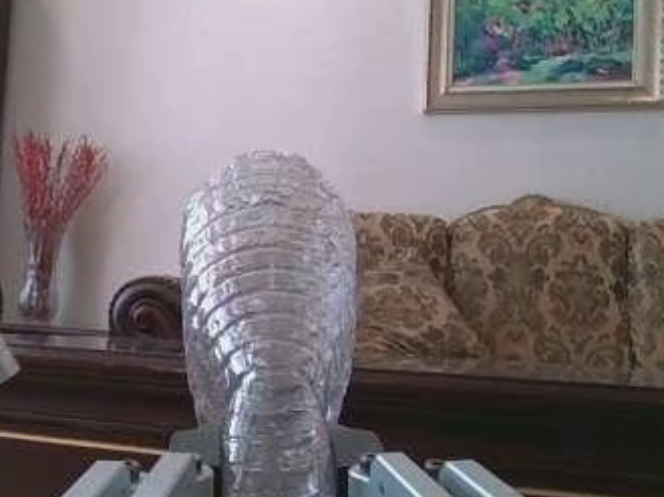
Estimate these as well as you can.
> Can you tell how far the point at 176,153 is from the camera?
3.11 m, roughly.
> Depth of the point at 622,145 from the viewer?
That's 2.81 m.
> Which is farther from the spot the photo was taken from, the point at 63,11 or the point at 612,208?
The point at 63,11 is deeper.
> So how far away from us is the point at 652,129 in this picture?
Depth: 2.80 m.
